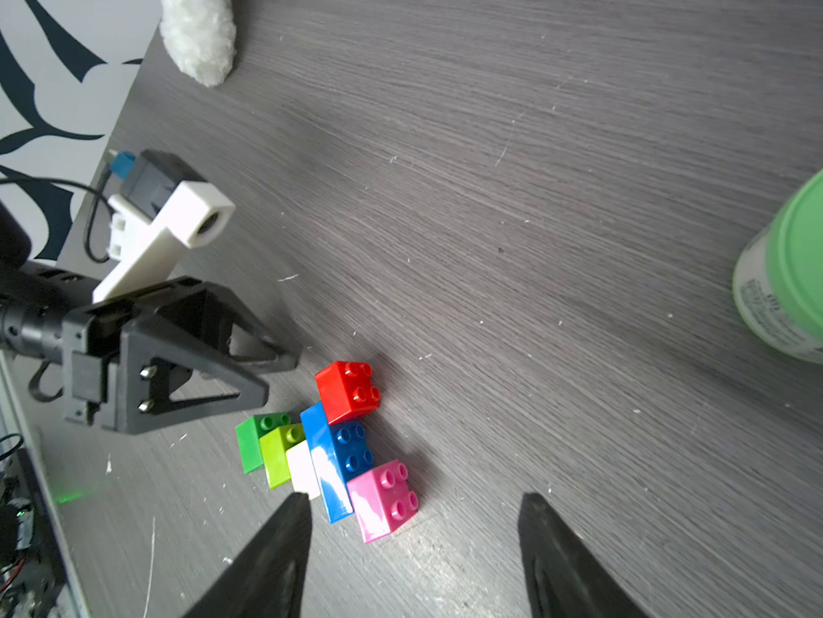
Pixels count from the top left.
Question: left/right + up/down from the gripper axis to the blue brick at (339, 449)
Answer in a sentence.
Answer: Aligning the claw with the blue brick at (339, 449) in the gripper's own frame takes 5.4 cm to the left and 7.5 cm down.

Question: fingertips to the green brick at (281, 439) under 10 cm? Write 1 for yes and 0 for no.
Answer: 0

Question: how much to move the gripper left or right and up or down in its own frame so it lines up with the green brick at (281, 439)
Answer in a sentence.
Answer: The gripper should go 9.4 cm to the left and 7.8 cm down.

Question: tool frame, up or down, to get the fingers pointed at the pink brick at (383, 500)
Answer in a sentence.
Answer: In the tool frame, pointing straight at the pink brick at (383, 500) requires the gripper to move down.

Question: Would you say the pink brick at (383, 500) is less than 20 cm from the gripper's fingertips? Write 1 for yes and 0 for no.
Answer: 1

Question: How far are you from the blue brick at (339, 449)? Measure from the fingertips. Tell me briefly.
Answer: Approximately 12.8 cm.

